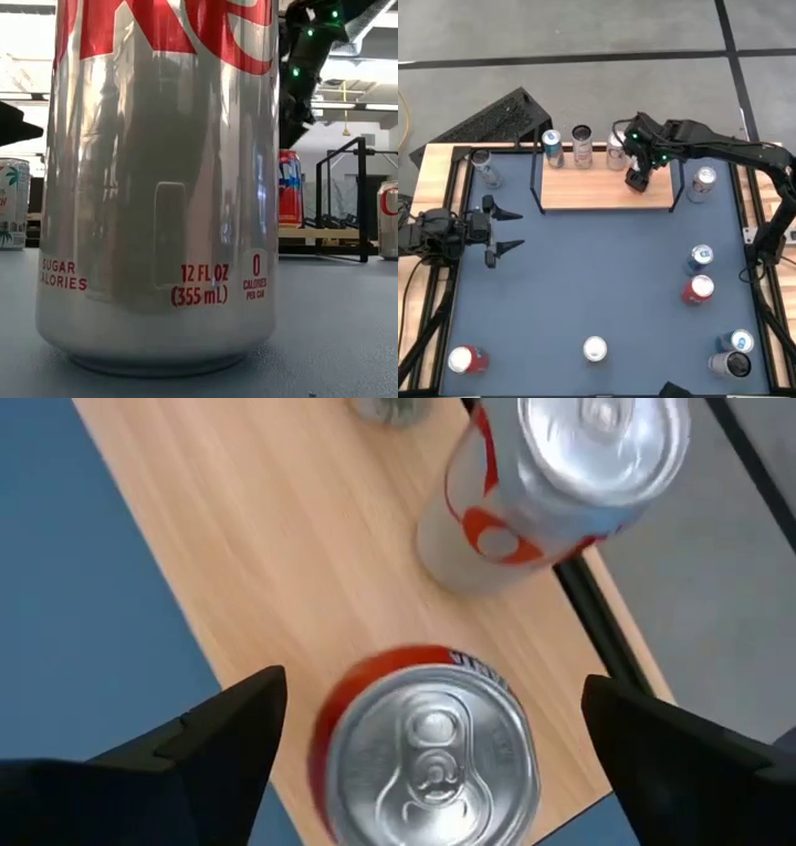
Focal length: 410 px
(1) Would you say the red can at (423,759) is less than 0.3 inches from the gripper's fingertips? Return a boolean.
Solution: False
